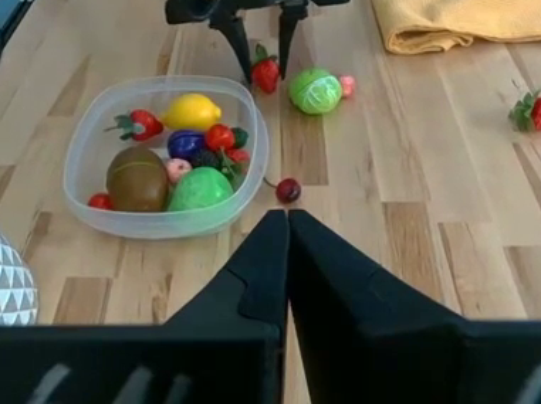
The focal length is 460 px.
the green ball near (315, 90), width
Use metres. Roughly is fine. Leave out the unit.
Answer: 0.05
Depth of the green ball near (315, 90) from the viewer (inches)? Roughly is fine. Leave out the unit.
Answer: 18
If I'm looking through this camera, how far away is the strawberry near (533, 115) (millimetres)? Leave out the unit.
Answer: 433
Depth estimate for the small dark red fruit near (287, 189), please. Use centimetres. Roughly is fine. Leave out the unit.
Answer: 40
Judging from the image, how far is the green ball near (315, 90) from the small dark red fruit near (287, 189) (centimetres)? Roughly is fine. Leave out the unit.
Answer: 11
